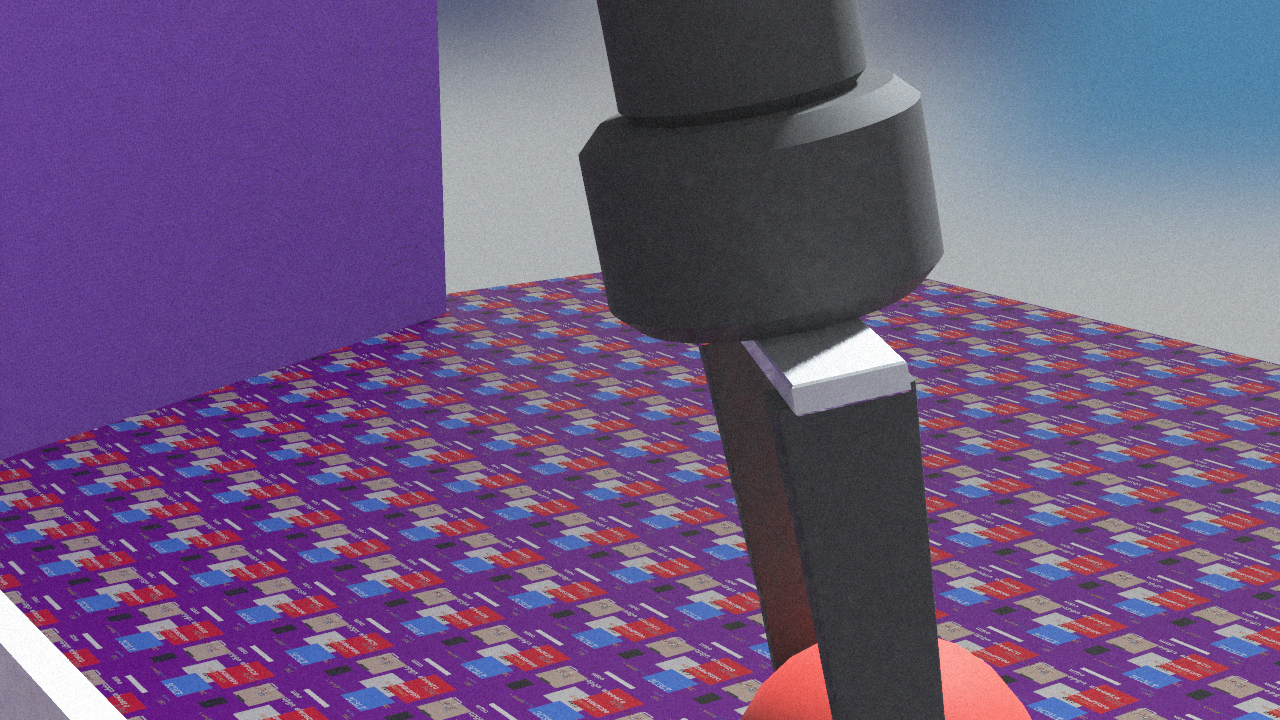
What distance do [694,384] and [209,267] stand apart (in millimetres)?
1282

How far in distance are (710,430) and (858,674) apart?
416.1 centimetres

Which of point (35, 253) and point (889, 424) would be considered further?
point (35, 253)

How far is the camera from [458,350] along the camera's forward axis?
17.418ft

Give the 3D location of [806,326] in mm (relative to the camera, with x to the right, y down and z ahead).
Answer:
(33, -7, 371)

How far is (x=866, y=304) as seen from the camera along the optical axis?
0.372 m

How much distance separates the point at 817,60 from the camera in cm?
36.8

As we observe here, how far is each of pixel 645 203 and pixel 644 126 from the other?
0.021 meters

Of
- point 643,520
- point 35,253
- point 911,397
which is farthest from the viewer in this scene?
point 35,253

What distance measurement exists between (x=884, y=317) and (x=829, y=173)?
5.368 meters

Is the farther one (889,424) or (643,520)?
(643,520)

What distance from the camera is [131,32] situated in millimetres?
4513

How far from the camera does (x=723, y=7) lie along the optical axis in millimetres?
360

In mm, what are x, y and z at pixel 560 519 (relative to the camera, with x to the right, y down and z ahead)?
(-164, 329, 3904)

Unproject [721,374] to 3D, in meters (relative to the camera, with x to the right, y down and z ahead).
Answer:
(0.019, 0.003, 0.451)

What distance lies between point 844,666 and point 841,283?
75mm

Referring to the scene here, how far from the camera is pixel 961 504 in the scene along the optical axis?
398.5 centimetres

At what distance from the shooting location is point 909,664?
372mm

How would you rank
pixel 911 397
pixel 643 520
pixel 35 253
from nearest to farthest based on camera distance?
pixel 911 397, pixel 643 520, pixel 35 253

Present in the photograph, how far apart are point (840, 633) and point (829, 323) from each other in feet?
0.198

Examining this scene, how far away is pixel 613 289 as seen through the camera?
389 millimetres

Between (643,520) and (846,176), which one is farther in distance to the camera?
(643,520)

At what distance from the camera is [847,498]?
0.356 meters
